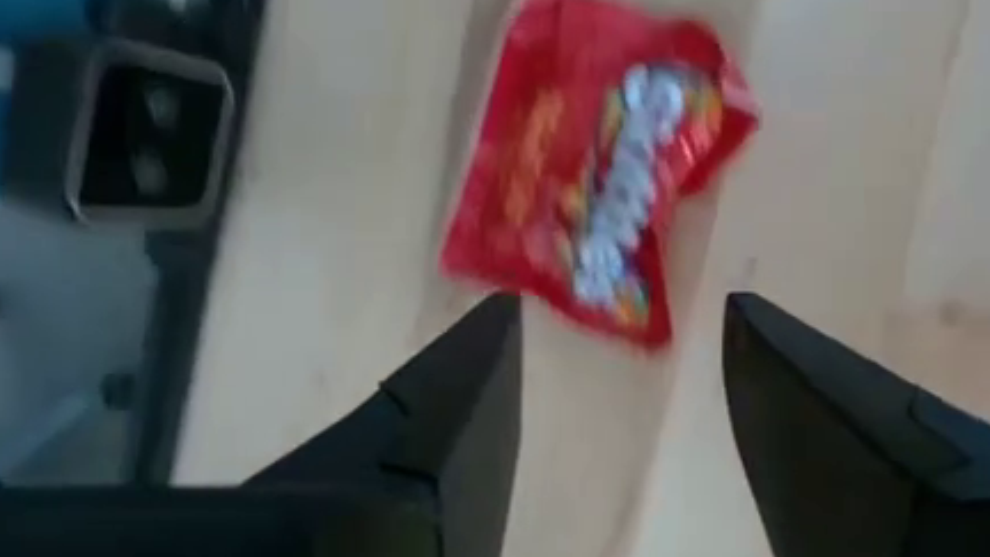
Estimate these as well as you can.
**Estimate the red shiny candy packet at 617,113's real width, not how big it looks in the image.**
57 mm

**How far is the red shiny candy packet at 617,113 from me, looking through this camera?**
181 mm

